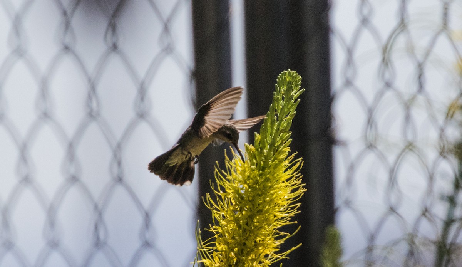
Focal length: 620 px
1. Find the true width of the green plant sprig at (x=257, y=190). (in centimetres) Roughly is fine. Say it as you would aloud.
seven centimetres
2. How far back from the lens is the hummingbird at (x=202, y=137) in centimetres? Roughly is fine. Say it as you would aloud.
fifty-three centimetres
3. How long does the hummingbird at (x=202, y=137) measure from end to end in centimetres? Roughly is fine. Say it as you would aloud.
eleven centimetres
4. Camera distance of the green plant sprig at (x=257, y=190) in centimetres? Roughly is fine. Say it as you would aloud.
forty-eight centimetres
